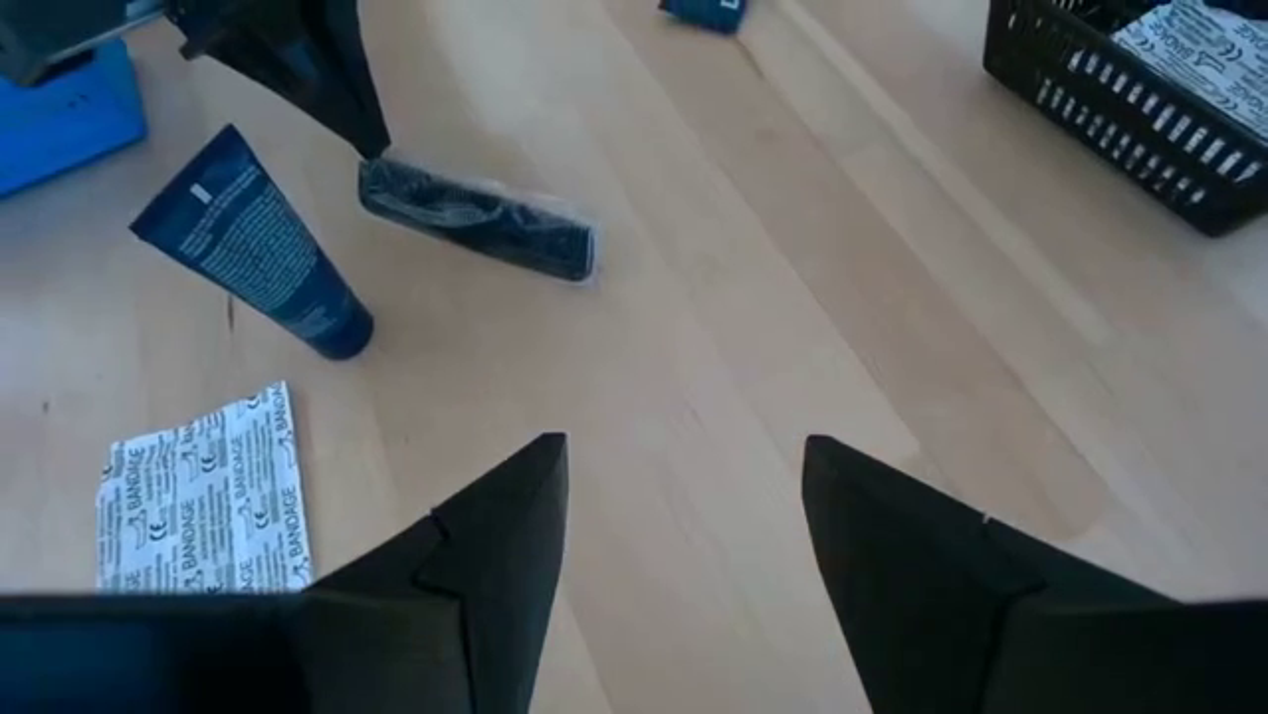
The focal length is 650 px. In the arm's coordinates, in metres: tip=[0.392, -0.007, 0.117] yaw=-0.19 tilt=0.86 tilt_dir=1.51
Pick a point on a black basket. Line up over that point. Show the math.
Black basket: pixel (1156, 129)
Spot straight below the gripper: (713, 582)
Gap right in the image ≈ 0.181 m
Gap up in the image ≈ 0.160 m
Image right, in the arm's axes = (cos(yaw), sin(yaw)) = (cos(-0.19), sin(-0.19)) = (0.982, -0.189)
Image up, in the arm's axes = (-sin(yaw), cos(yaw)) = (0.189, 0.982)
Move = gap right * image right + gap up * image up = 0.181 * (0.982, -0.189) + 0.160 * (0.189, 0.982) = (0.208, 0.123) m
New position = tip + move = (0.392, -0.007) + (0.208, 0.123) = (0.600, 0.116) m
Distance to move = sqrt(0.208^2 + 0.123^2) = 0.242 m
Lined up already (within 0.02 m)? 0.242 >= 0.02, so no
